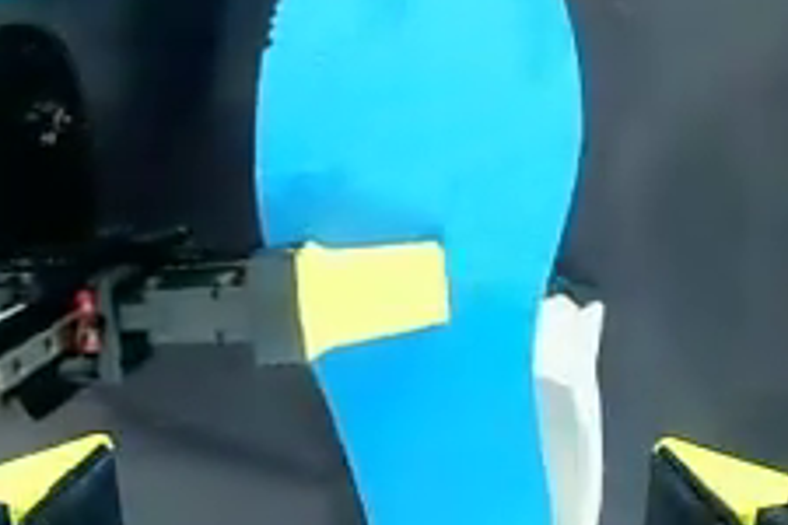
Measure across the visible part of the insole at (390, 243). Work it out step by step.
Physical size: about 7.7 cm
Opposite edges: (271, 243), (558, 243)
Size in the image = 558 - 271 = 287 px
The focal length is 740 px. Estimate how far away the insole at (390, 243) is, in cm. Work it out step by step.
Depth = focal length * physical size / size in the image = 740 * 7.7 / 287 = 19.9 cm
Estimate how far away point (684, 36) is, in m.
0.42
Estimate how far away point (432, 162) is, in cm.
19.3
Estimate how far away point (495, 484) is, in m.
0.21
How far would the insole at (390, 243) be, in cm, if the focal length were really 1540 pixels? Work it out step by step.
Depth = focal length * physical size / size in the image = 1540 * 7.7 / 287 = 41.3 cm
